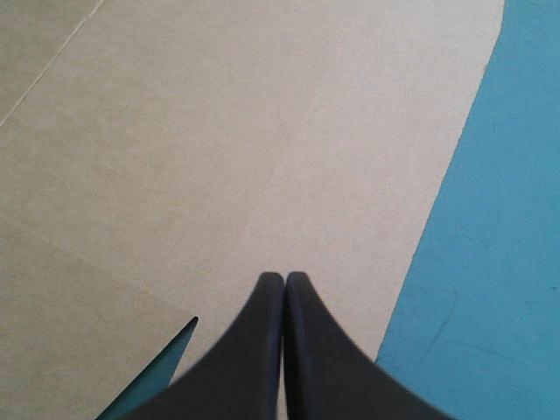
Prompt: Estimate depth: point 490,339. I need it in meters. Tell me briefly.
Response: From the viewpoint of this photo, point 490,339 is 0.245 m away.

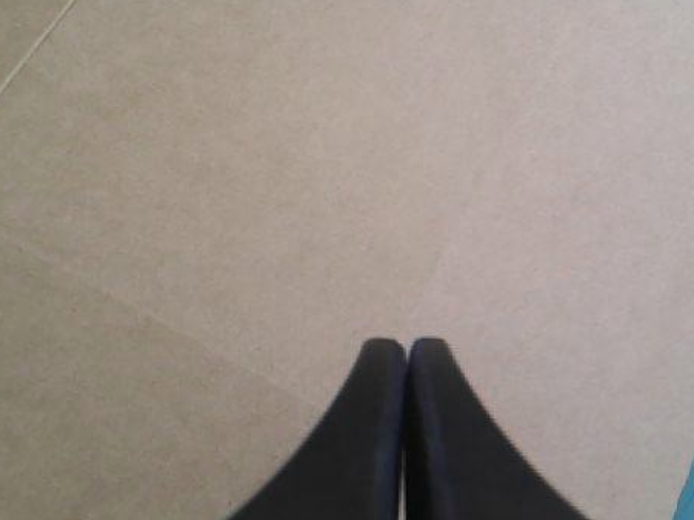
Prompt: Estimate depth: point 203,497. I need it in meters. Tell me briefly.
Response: From the viewpoint of this photo, point 203,497 is 0.253 m away.

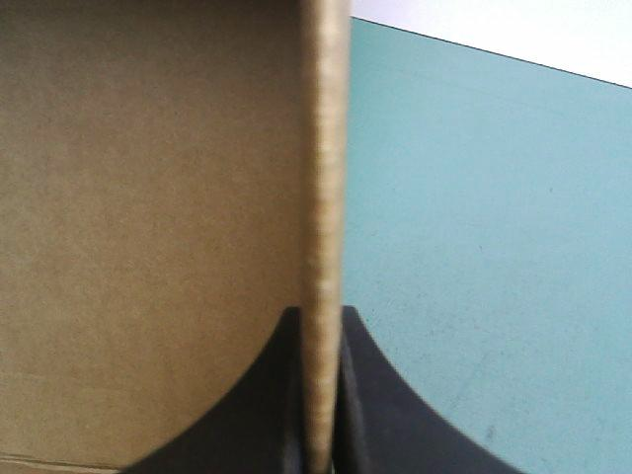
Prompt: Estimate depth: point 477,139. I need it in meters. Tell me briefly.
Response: From the viewpoint of this photo, point 477,139 is 0.470 m away.

